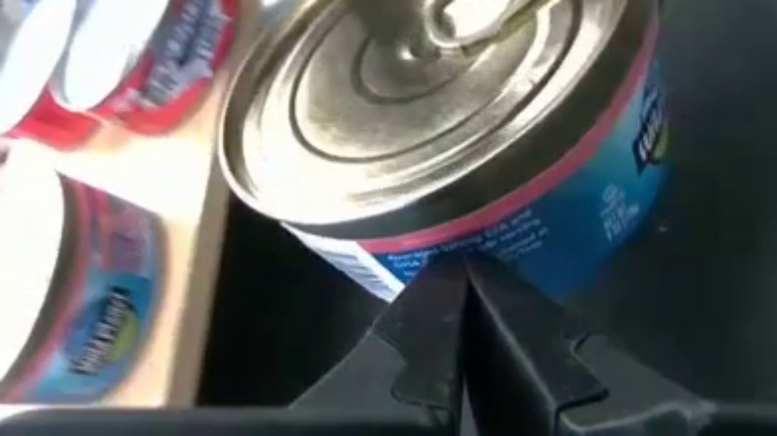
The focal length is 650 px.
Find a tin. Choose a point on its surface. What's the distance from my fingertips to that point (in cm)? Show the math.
Where the fingertips would meet: at (469, 282), depth ~ 11.0 cm
Tin: at (52, 309), depth ~ 19.8 cm
Forward = object depth - fingertip depth = 19.8 - 11.0 = 8.8 cm
Right of the fingertips ~ -12.0 cm
Down from the fingertips ~ 2.4 cm
Total distance = sqrt(forward**2 + right**2 + down**2) = sqrt(8.8**2 + (-12.0)**2 + 2.4**2) = 15.1 cm
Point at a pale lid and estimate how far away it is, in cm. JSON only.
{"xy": [437, 42], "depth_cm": 11.5}
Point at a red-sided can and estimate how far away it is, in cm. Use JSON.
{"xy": [154, 32], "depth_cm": 23.5}
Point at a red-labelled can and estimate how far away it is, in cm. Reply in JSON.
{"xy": [20, 112], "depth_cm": 28.9}
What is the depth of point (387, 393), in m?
0.061
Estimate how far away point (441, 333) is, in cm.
7.4
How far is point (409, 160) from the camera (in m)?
0.105
